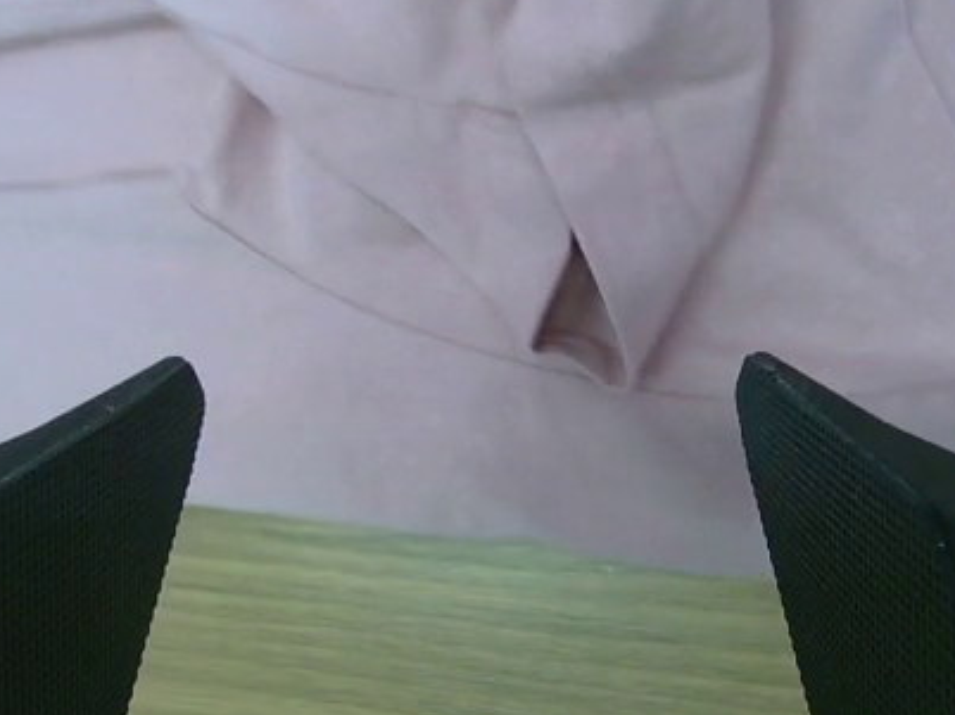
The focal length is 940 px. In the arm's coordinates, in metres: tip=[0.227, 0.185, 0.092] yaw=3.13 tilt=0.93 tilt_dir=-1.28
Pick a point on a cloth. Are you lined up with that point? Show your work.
Cloth: pixel (661, 32)
Going straight down, the gripper lands at: (605, 334)
Gap right in the picture ≈ 0.016 m
Gap up in the picture ≈ 0.071 m
Picture right, in the arm's axes = (cos(yaw), sin(yaw)) = (cos(3.13), sin(3.13)) = (-1.000, 0.012)
Picture up, in the arm's axes = (-sin(yaw), cos(yaw)) = (-0.012, -1.000)
Move = gap right × picture right + gap up × picture up = 0.016 × (-1.000, 0.012) + 0.071 × (-0.012, -1.000) = (-0.017, -0.071) m
Target = tip + move = (0.227, 0.185) + (-0.017, -0.071) = (0.210, 0.114) m
Length of the move = √((-0.017)² + (-0.071)²) = 0.073 m
Lined up (within 0.02 m)? 0.073 ≥ 0.02, so no
